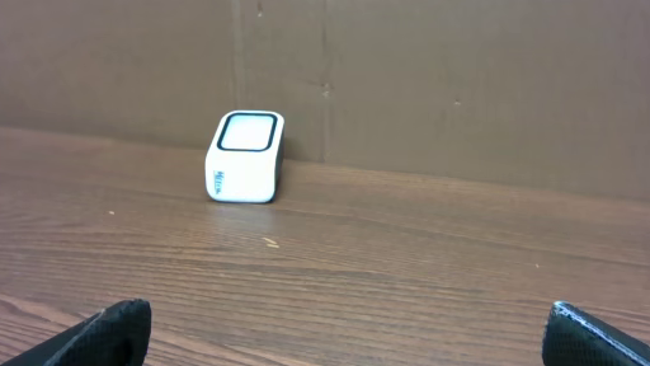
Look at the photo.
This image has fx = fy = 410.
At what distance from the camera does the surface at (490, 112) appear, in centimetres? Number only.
56.8
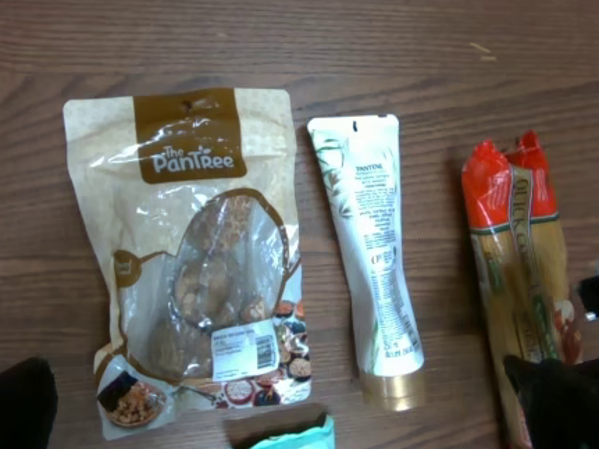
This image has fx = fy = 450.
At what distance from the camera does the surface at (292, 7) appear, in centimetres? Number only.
33.6
